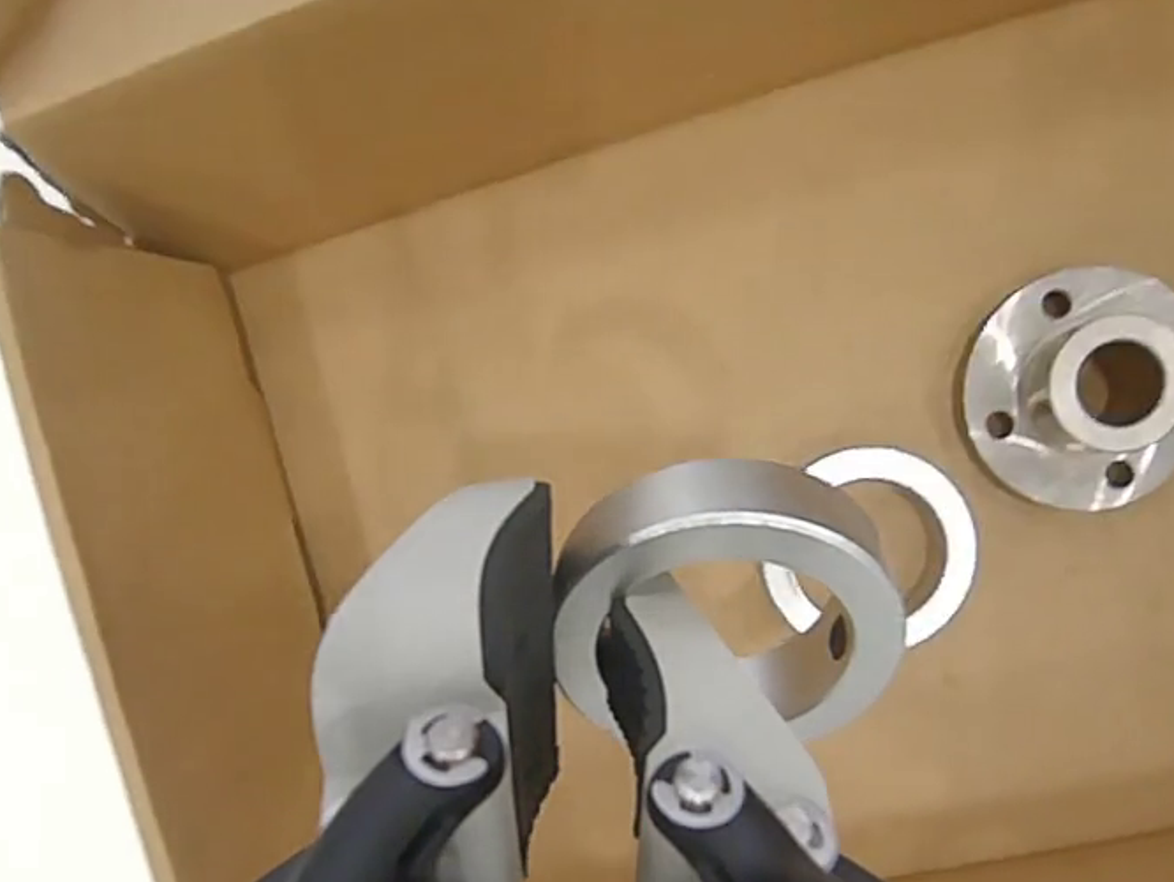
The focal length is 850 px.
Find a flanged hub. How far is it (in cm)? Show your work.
Pixel: (1090, 385)
Edge pixels: (1087, 267), (1087, 512)
Size in pixels = 512 - 267 = 245 px
Real size ≈ 5.6 cm
Depth = focal length · real size / size in pixels = 850 · 5.6 / 245 = 19.4 cm
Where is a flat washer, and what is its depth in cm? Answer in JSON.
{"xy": [951, 544], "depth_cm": 19.4}
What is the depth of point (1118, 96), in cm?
18.9
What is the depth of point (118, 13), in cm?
17.9
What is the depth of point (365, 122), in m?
0.188
